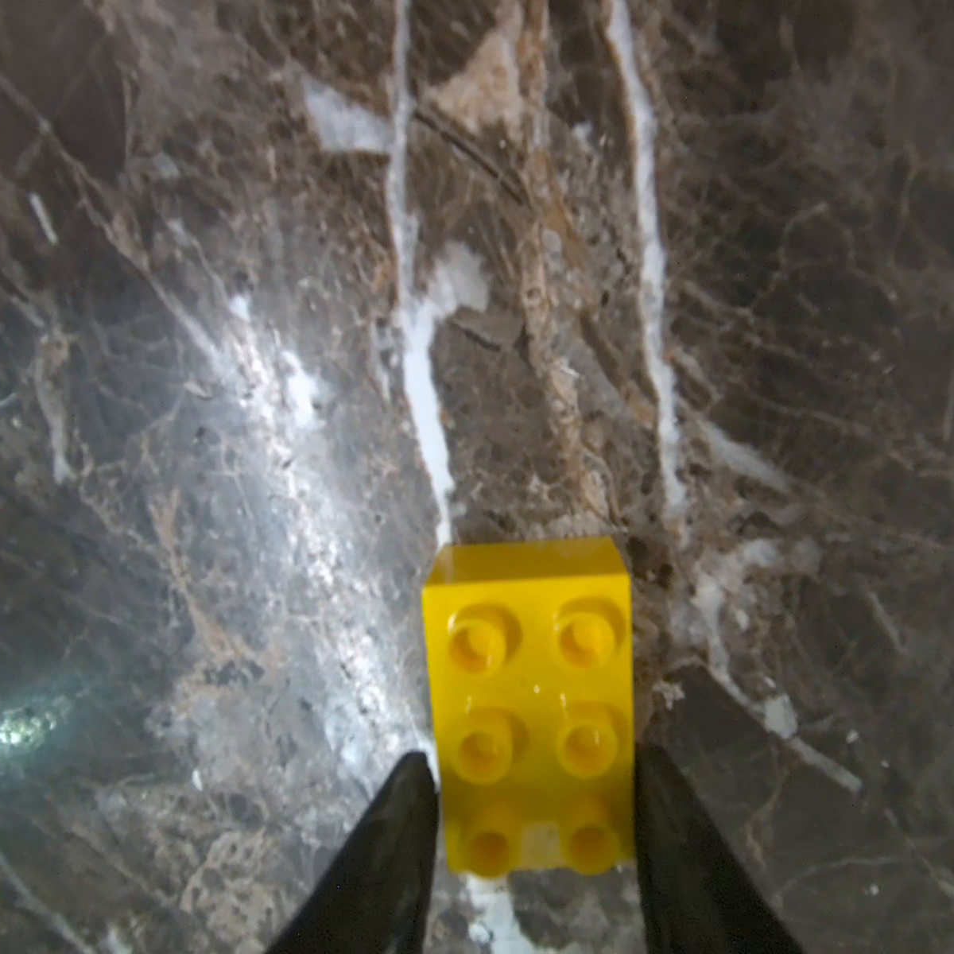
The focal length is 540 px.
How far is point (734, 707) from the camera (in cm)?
10.6
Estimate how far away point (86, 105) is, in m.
0.09
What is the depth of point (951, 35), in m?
0.09
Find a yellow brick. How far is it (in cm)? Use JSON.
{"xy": [526, 607], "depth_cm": 8.2}
